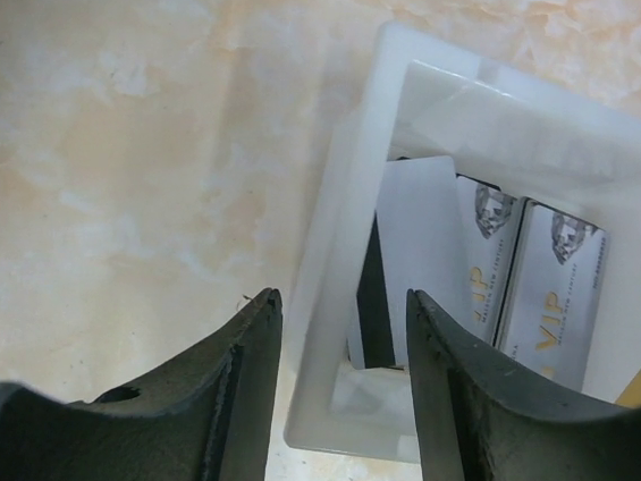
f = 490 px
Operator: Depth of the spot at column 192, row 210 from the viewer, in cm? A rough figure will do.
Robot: about 20 centimeters
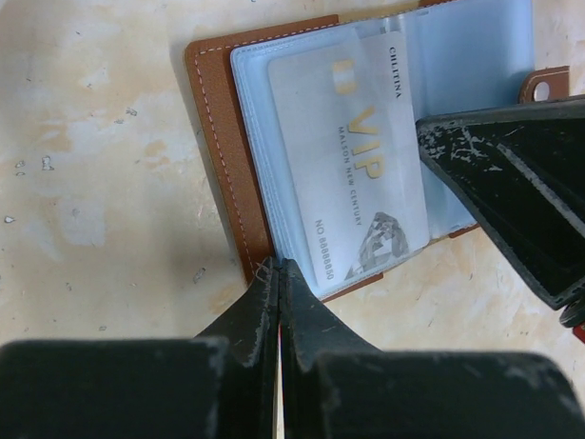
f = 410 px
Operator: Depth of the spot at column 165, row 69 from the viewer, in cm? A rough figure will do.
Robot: about 13 centimeters
